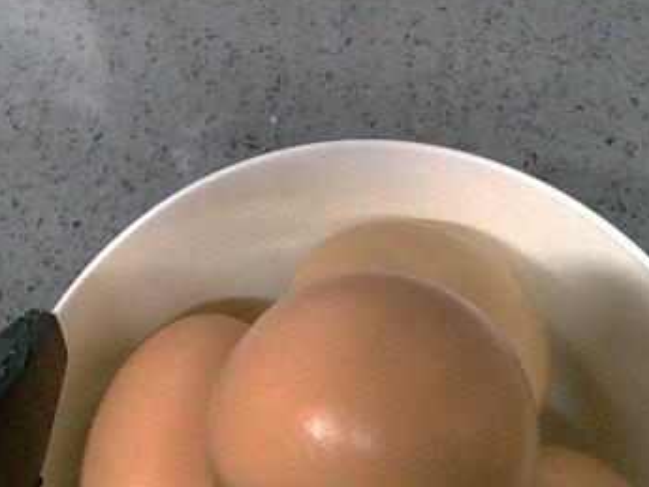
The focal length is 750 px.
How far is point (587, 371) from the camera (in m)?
0.137
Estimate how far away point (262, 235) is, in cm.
14.8
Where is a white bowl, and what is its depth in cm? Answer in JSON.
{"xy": [234, 234], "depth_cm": 14.6}
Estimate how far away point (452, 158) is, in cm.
13.9
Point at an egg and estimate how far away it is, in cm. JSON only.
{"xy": [373, 416], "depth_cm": 8.4}
